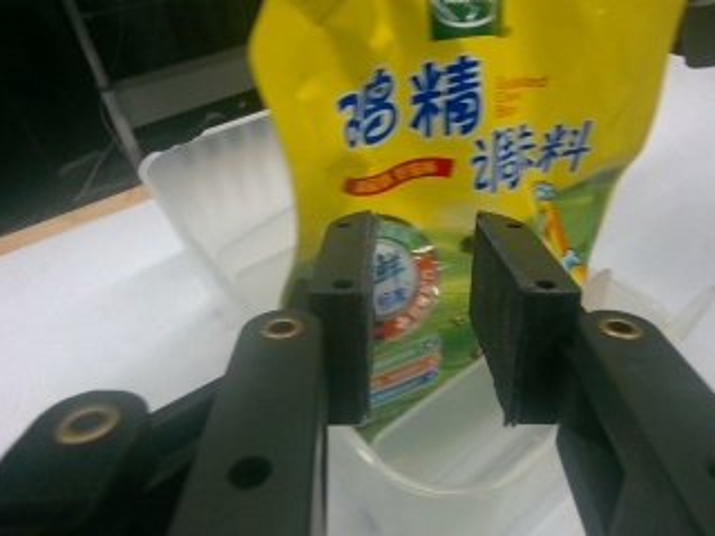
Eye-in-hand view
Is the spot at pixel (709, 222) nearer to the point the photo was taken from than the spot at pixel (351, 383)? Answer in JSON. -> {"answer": false}
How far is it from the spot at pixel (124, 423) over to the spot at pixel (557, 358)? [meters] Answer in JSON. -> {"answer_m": 0.065}
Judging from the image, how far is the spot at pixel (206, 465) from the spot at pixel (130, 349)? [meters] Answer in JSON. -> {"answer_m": 0.254}
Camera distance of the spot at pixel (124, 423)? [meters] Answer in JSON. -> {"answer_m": 0.059}
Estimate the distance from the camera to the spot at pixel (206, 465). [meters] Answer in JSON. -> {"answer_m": 0.052}
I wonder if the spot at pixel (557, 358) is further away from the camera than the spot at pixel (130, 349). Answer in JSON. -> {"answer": false}
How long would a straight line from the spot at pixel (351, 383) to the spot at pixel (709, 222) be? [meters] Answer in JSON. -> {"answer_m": 0.336}
